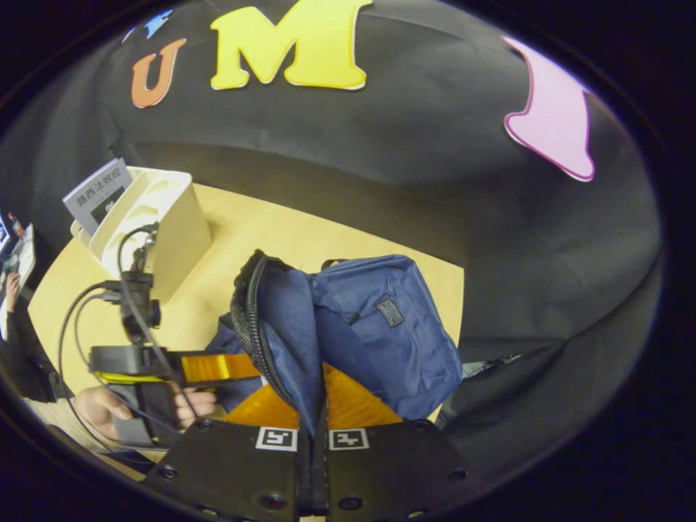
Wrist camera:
the camera and point (204, 283) more than 90 centimetres apart? -> No.
Compute the depth of point (237, 265) in camera coordinates. (Unit: centimeters) A rough figure will do. Number only. -> 43
What depth would a depth sensor at the camera report for point (167, 210) (centimeters)? A rough figure will do. Number only. -> 28
